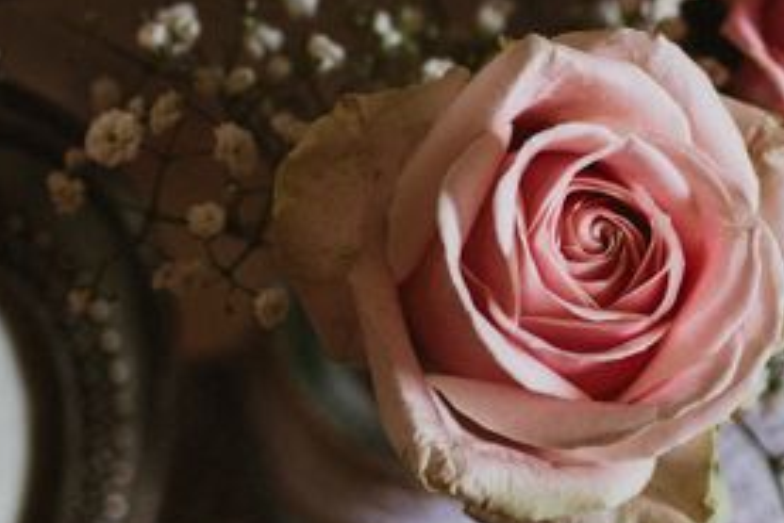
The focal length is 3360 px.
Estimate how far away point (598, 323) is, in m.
0.472
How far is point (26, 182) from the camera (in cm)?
55.0
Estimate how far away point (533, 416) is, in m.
0.474
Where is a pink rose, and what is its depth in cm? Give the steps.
Pixel: (556, 281)
Opposite edges: (346, 100), (714, 428)
Apparent size = √((714 - 346)² + (428 - 100)²) = 493 px
Actual size ≈ 7.0 cm
Distance = focal length × actual size / apparent size = 3360 × 7.0 / 493 = 47.7 cm
